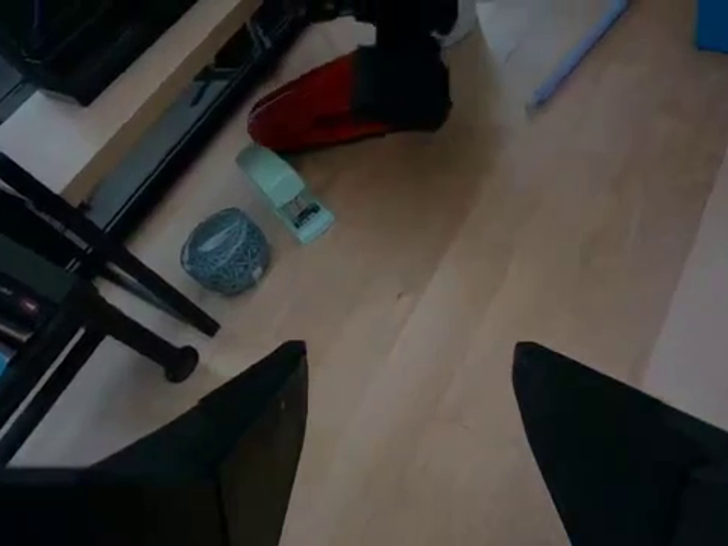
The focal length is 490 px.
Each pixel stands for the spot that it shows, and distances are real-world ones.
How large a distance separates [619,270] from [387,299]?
5.37 inches

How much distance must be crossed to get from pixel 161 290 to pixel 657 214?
12.06 inches

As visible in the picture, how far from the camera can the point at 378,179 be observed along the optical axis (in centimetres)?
39.1

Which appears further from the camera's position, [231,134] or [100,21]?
[231,134]

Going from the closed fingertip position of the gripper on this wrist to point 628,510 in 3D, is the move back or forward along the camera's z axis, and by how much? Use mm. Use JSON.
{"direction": "back", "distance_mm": 42}

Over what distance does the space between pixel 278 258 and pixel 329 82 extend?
0.150m

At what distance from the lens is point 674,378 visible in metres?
0.227

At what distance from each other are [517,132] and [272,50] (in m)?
0.356

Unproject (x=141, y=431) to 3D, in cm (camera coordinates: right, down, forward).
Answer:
(-15.8, 11.3, 34.6)

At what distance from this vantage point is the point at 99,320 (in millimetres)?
293

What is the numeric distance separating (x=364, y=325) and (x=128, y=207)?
0.321 meters

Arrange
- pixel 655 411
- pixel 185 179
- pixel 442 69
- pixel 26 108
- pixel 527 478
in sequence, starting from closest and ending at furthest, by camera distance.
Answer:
pixel 655 411
pixel 527 478
pixel 442 69
pixel 26 108
pixel 185 179

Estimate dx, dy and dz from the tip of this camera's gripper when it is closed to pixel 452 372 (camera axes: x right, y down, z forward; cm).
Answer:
(3.9, 3.5, 16.4)

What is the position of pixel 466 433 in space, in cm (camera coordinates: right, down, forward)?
(5.3, 8.2, 25.2)

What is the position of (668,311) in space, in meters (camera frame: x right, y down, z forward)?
(0.153, 0.019, 0.244)

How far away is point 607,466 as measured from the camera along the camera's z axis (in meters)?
0.072

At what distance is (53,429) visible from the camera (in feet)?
1.266

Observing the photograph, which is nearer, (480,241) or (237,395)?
(237,395)

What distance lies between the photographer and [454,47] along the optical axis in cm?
44.9

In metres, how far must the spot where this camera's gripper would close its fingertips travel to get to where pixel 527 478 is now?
0.156

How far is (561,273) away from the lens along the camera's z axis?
0.918ft

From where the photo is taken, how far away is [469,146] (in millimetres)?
369

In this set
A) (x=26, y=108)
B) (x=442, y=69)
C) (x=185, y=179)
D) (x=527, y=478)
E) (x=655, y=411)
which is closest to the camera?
(x=655, y=411)

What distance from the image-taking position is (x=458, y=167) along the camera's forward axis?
361 mm

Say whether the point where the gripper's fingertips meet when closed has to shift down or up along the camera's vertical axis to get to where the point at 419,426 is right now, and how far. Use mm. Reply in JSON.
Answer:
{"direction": "down", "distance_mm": 63}

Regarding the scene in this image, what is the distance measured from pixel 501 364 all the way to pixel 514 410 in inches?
1.03

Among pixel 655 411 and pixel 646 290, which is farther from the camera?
pixel 646 290
